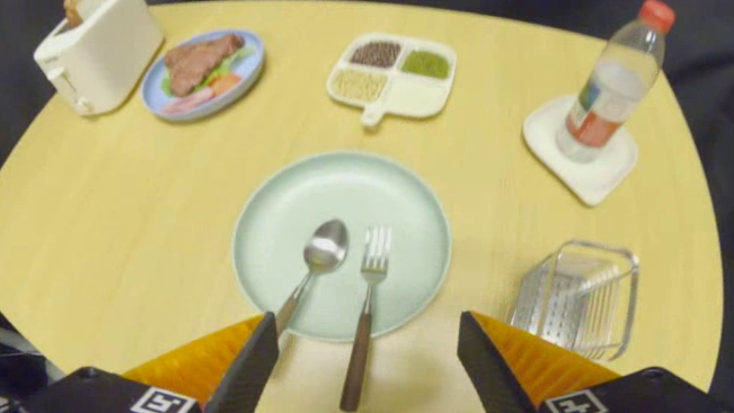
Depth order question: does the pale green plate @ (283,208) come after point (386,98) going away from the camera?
No.
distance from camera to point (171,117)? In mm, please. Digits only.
403
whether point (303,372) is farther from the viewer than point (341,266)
No.
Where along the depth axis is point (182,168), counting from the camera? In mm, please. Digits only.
394
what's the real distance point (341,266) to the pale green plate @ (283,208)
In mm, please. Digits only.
89
